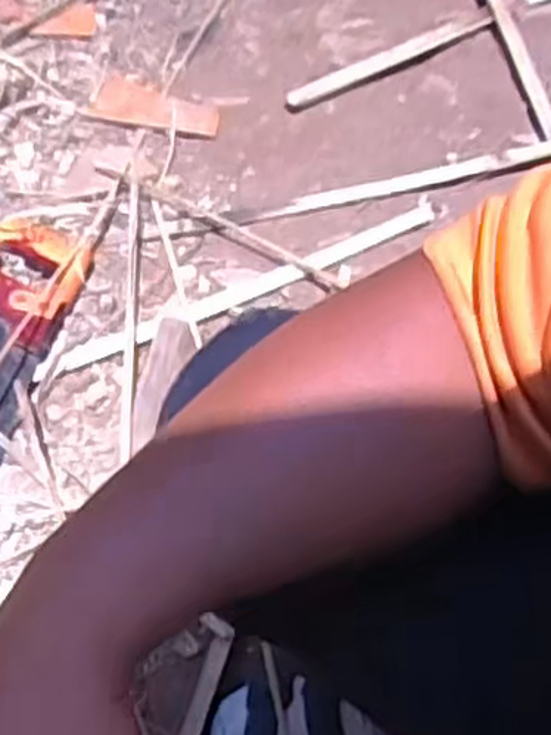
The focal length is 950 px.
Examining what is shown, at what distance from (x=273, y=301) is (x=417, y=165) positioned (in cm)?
23.8

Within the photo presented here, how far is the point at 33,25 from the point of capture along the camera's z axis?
1.238 meters

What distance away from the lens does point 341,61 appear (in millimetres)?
1207

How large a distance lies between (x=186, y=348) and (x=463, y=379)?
619 millimetres

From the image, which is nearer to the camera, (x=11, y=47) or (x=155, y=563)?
(x=155, y=563)

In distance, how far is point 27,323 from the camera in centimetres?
96.7

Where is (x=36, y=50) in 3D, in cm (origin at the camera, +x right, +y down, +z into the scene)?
(-29.5, -38.5, 122.1)

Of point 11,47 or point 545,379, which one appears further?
point 11,47

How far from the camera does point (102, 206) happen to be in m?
1.105

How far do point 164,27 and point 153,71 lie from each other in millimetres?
91

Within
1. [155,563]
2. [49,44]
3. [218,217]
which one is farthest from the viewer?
[49,44]

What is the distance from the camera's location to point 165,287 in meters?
1.049

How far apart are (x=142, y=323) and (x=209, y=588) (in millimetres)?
683

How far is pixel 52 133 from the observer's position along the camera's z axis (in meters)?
1.159

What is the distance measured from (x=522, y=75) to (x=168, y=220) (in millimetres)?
472

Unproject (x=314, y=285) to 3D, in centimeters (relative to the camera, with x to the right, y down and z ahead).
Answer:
(4.2, -8.6, 103.4)

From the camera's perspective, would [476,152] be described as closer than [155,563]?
No

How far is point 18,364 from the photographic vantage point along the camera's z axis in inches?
37.45

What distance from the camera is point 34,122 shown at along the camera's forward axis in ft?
3.810

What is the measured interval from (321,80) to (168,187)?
233 mm

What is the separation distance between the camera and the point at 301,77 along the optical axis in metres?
1.198

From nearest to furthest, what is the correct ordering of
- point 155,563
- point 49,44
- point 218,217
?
point 155,563, point 218,217, point 49,44

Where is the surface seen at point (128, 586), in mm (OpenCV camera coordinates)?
(-53, 79, 335)
